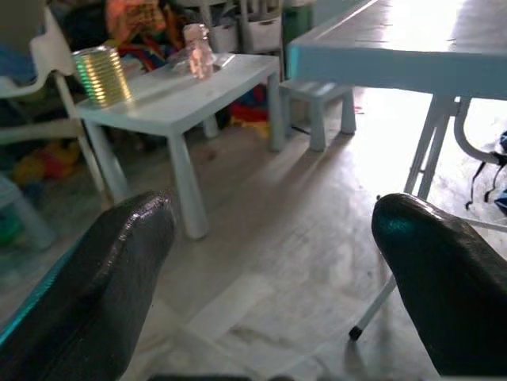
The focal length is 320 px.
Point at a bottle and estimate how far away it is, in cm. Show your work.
Position in the image: (200, 51)
Edges: (187, 53), (211, 49)
Size in the image = √((211 - 187)² + (53 - 49)²) = 24 px
Physical size ≈ 8.9 cm
Distance from the camera = focal length × physical size / size in the image = 320 × 8.9 / 24 = 118.7 cm
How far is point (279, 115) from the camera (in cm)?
152.3
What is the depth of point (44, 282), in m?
0.06
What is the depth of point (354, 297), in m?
0.92
